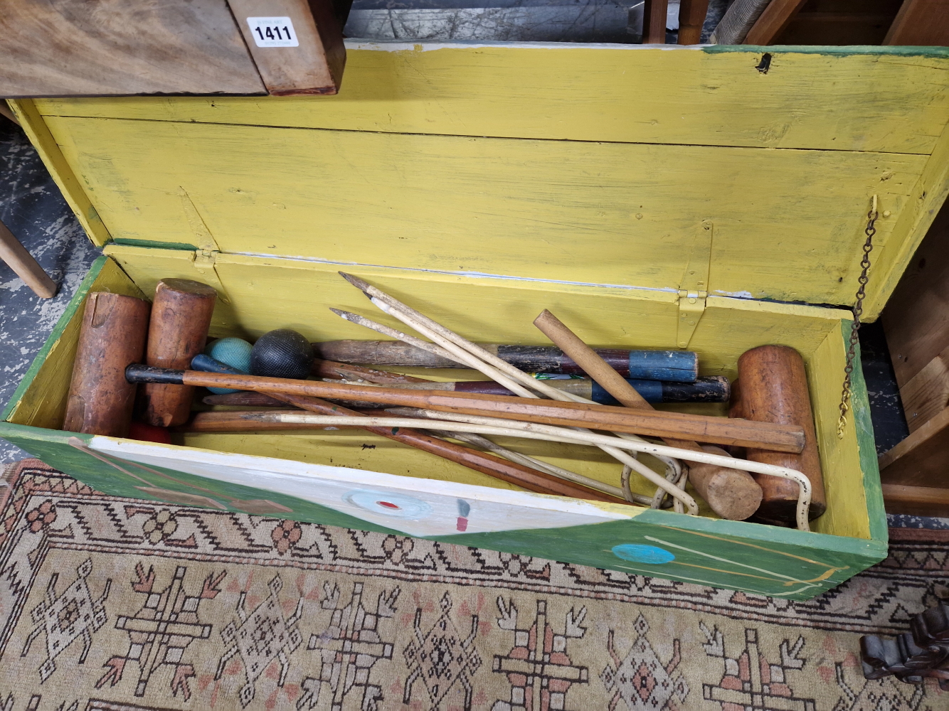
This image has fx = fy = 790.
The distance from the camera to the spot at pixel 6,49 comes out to 71.8 cm.
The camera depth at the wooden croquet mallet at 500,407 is 95.3 cm.
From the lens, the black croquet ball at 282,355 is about 107.4 cm away.
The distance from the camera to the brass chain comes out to 91.5 cm.
